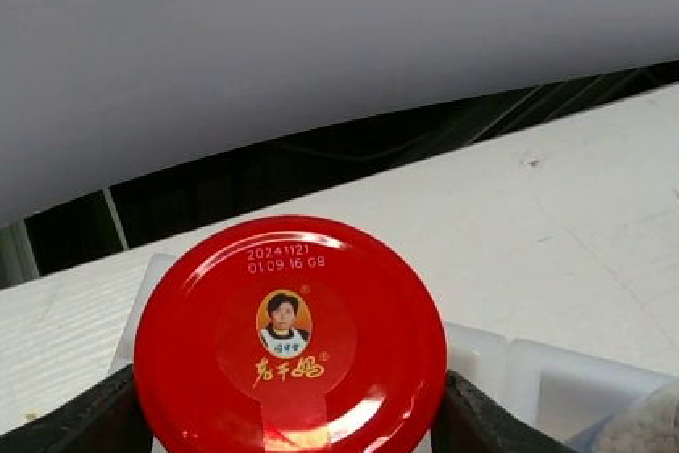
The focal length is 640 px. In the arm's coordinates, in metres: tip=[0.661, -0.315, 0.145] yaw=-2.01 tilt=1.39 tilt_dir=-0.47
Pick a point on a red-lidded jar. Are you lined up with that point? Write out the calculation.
Red-lidded jar: at (286, 352)
Spot straight below the gripper: (292, 381)
Error right in the image ≈ -0.002 m
Error up in the image ≈ -0.002 m
Image right, in the arm's axes = (cos(yaw), sin(yaw)) = (cos(-2.01), sin(-2.01)) = (-0.425, -0.905)
Image up, in the arm's axes = (-sin(yaw), cos(yaw)) = (0.905, -0.425)
Move = error right · image right + error up · image up = -0.002 · (-0.425, -0.905) + (-0.002) · (0.905, -0.425) = (-0.001, 0.003) m
New position = tip + move = (0.661, -0.315) + (-0.001, 0.003) = (0.660, -0.312) m
Length of the move = √((-0.001)² + 0.003²) = 0.003 m
Lined up (within 0.02 m)? 0.003 < 0.02, so yes
